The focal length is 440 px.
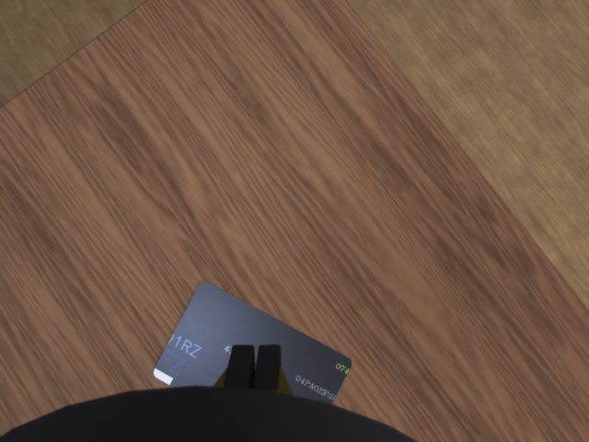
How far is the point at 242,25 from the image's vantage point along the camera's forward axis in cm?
22.8

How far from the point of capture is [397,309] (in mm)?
217

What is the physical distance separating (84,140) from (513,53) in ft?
3.338

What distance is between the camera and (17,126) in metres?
0.229

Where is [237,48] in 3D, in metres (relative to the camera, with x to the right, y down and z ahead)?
(-0.030, -0.090, 0.227)

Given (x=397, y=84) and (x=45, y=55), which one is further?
(x=45, y=55)

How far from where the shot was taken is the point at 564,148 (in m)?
0.963

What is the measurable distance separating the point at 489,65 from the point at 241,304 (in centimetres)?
97.2

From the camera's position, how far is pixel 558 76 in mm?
972

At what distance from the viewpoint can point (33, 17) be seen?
102.3cm

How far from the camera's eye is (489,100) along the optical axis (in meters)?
0.974

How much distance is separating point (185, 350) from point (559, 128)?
102.0 centimetres

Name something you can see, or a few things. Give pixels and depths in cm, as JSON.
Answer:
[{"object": "card", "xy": [246, 324], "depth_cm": 21.8}]

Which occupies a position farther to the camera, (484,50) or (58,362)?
(484,50)

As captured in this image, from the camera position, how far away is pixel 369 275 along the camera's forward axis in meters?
0.218

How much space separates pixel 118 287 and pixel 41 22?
1068 mm

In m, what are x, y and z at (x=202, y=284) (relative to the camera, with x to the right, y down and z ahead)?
(-0.047, 0.032, 0.220)
